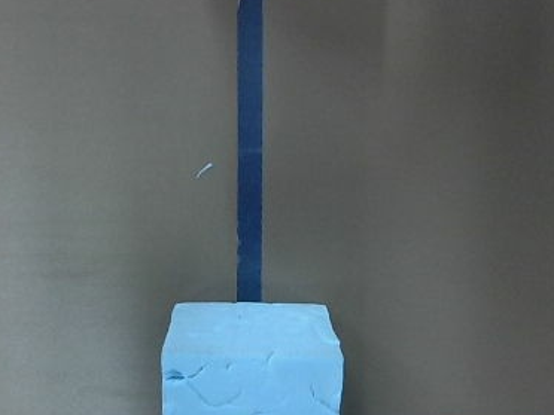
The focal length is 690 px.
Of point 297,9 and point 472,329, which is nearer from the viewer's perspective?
point 297,9

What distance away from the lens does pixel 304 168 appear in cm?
27.1

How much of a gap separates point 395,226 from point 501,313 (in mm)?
57

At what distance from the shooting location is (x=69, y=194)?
0.880ft

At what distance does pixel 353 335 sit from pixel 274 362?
0.227 ft

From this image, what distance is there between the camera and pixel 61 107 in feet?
0.863

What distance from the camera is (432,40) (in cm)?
26.5

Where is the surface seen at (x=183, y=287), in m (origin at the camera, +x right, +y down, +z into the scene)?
(-0.037, 0.032, 0.276)

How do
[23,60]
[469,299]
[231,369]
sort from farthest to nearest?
[469,299] → [23,60] → [231,369]

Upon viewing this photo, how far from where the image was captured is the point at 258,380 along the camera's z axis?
22.1 centimetres

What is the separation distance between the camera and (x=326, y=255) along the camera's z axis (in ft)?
0.906

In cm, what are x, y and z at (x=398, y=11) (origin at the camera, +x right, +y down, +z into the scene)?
(4.6, -7.5, 26.3)

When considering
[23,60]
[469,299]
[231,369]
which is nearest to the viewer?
[231,369]

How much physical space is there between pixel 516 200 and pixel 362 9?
3.82 inches

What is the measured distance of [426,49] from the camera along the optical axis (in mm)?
266

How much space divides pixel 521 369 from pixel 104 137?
19.4cm

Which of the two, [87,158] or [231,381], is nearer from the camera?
[231,381]

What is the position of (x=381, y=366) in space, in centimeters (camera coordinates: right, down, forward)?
(4.3, 6.5, 28.5)

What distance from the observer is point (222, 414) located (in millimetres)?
221

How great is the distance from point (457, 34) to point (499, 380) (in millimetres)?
142

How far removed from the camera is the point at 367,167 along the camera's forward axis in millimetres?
272

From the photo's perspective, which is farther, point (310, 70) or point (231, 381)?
point (310, 70)

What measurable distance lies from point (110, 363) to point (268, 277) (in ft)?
0.238
